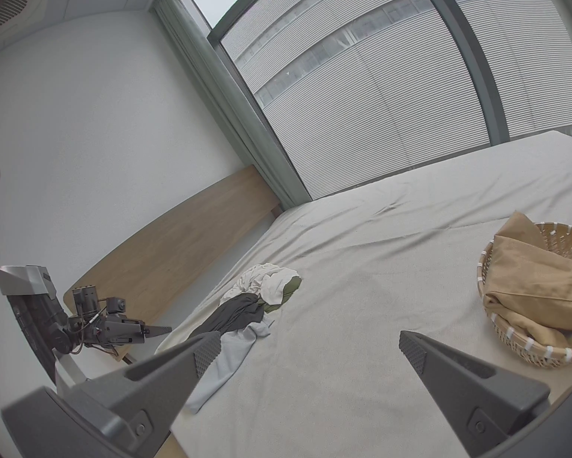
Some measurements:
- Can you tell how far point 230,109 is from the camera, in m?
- 1.29 m
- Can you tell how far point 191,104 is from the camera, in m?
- 1.30 m
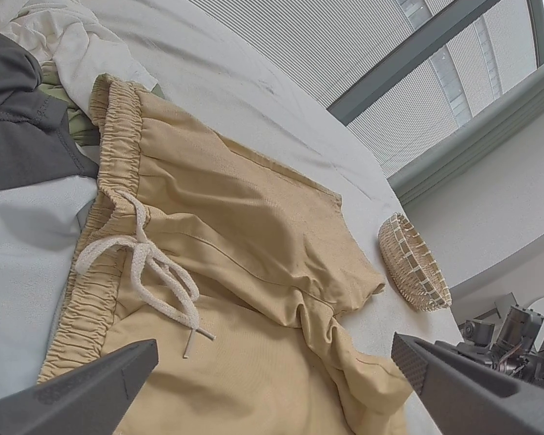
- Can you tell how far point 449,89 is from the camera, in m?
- 1.26 m
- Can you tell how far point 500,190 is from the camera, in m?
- 1.47 m
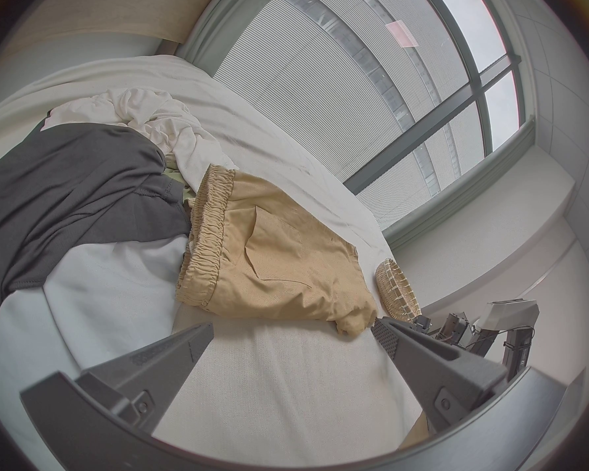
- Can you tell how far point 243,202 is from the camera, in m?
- 0.22 m
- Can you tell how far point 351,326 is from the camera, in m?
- 0.29 m
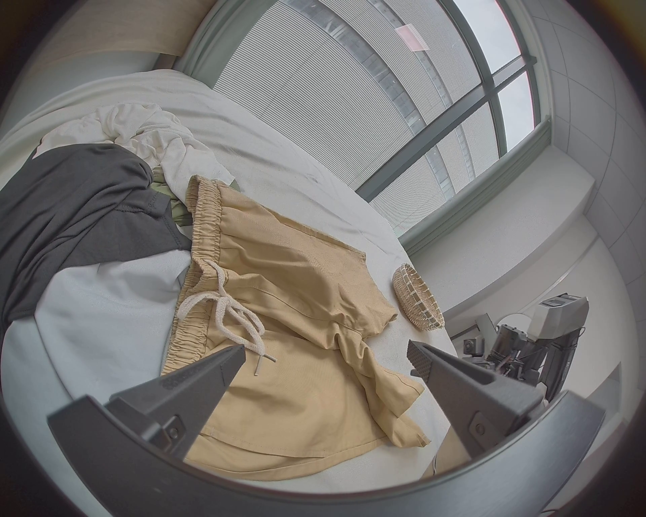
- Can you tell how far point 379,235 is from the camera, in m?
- 0.91 m
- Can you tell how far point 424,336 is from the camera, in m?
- 0.53 m
